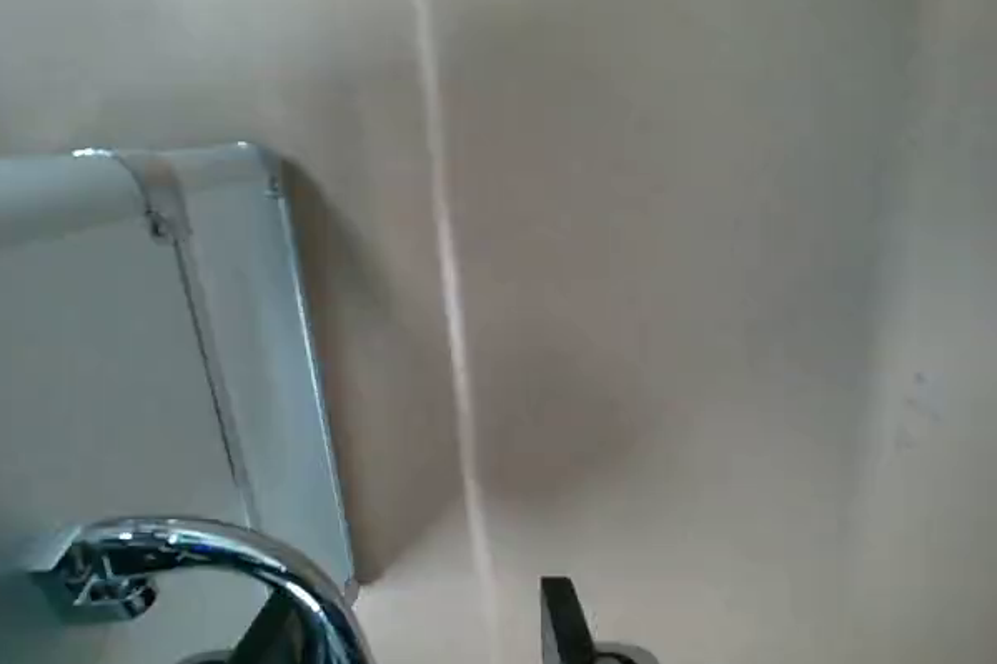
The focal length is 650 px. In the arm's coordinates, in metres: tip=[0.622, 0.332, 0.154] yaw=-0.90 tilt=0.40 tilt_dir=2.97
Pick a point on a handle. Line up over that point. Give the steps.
Handle: pixel (267, 550)
Going straight down, the gripper lands at: (549, 379)
Offset right in the picture ≈ -0.029 m
Offset up in the picture ≈ 0.023 m (measured in the arm's xy plane; from this camera angle, the point appears below the landing spot)
Picture right, in the arm's axes = (cos(yaw), sin(yaw)) = (cos(-0.90), sin(-0.90)) = (0.622, -0.783)
Picture up, in the arm's axes = (-sin(yaw), cos(yaw)) = (0.783, 0.622)
Move = offset right × picture right + offset up × picture up = -0.029 × (0.622, -0.783) + 0.023 × (0.783, 0.622) = (0.000, 0.037) m
Goal = tip + move = (0.622, 0.332) + (0.000, 0.037) = (0.622, 0.369) m
Length of the move = √(0.000² + 0.037²) = 0.037 m
Lined up already (within 0.02 m)? 0.037 ≥ 0.02, so no
